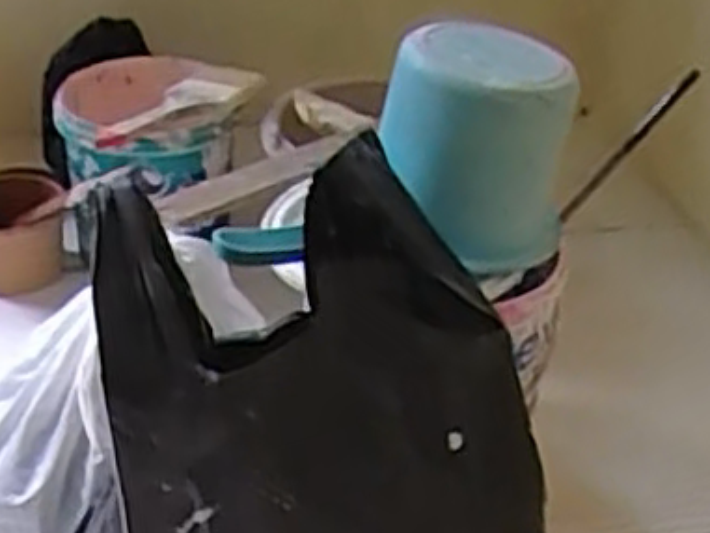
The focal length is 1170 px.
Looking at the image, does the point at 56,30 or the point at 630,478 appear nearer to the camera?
the point at 630,478

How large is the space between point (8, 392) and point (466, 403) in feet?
1.111

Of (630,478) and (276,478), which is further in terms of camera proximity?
(630,478)

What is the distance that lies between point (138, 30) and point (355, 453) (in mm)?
668

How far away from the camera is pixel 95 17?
1.105m

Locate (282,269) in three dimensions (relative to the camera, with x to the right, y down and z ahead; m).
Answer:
(-0.045, 0.002, 0.719)

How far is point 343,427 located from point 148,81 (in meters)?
0.603

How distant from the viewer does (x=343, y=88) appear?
1091 millimetres

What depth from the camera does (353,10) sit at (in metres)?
1.265

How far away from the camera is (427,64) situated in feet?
2.388

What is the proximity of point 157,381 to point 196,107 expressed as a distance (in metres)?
0.459

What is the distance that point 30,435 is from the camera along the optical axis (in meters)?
0.763

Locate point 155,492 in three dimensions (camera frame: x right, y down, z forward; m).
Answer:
(-0.099, 0.113, 0.583)

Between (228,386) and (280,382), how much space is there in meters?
0.026

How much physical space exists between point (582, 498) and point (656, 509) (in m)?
0.056

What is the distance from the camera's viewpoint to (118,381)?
561 millimetres

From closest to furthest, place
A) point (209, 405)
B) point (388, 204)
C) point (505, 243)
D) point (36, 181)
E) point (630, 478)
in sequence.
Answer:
point (209, 405), point (388, 204), point (505, 243), point (630, 478), point (36, 181)

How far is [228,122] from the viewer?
1009 millimetres

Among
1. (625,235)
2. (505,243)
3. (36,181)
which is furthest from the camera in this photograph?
(625,235)

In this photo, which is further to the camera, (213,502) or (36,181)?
(36,181)

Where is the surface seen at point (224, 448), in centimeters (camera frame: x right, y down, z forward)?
(-6.5, 9.0, 58.4)

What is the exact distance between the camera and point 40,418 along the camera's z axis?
75.9 centimetres

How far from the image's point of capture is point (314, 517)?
23.86 inches
